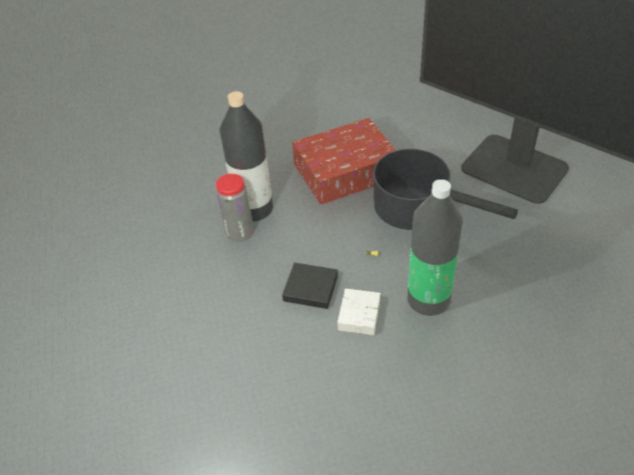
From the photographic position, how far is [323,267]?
4.630 ft

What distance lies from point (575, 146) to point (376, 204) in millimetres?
552

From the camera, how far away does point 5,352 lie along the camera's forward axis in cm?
133.6

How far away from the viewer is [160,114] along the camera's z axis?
1.840m

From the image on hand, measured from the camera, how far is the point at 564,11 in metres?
1.296

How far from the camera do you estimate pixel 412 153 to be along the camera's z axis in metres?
1.552

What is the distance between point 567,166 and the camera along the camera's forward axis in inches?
63.17

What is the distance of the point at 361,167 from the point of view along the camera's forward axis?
5.059ft

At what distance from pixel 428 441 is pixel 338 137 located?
76.2 cm

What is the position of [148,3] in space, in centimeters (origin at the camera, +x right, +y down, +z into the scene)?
(-55.4, -77.3, 226.2)

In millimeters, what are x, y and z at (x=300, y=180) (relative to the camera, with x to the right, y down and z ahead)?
(-38, -137, 1632)

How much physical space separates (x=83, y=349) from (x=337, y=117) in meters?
0.869

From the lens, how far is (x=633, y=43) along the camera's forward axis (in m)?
1.248

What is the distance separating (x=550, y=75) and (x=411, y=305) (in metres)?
0.564
